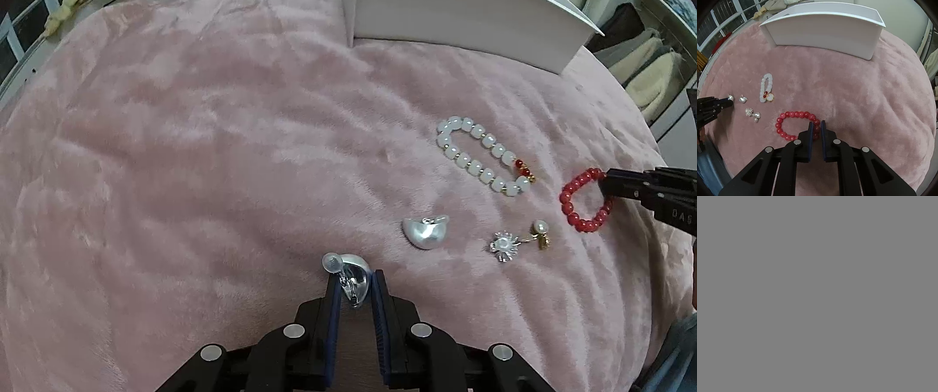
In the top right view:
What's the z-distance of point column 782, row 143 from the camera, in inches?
5.1 inches from the camera.

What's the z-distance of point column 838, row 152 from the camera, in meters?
It's roughly 0.065 meters from the lens.

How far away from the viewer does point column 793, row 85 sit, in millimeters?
About 167 millimeters from the camera.

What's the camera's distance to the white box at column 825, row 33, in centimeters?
I'd say 15.0 centimeters.

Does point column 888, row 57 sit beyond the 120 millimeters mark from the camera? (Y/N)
Y

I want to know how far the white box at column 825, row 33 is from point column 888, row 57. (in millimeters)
It's about 171 millimeters.

